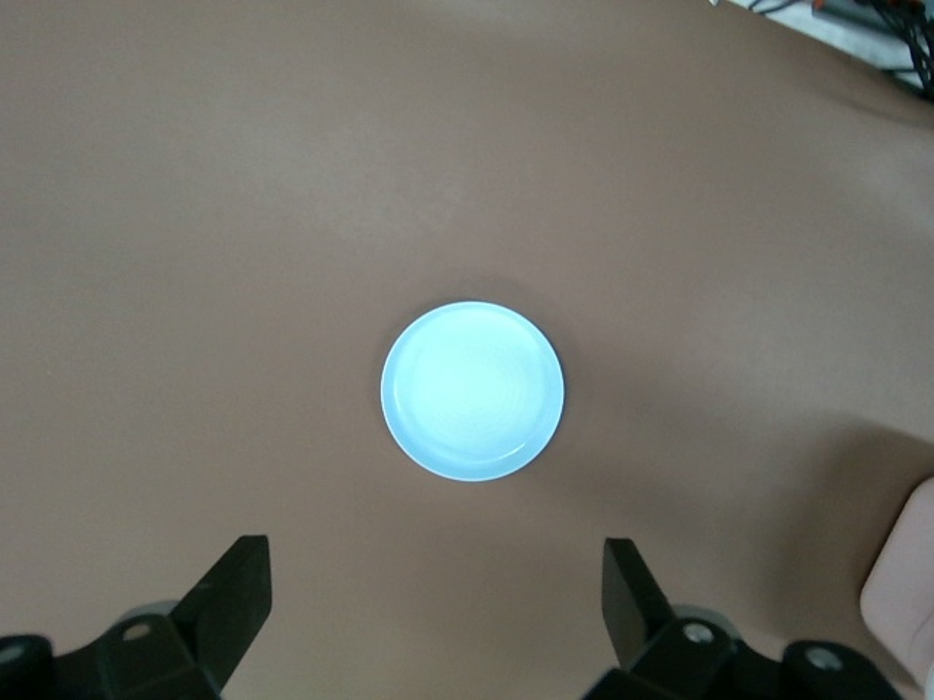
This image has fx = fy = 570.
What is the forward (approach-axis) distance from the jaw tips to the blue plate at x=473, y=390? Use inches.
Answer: 16.8 inches
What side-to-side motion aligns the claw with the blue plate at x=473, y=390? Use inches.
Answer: 0.5 inches to the right
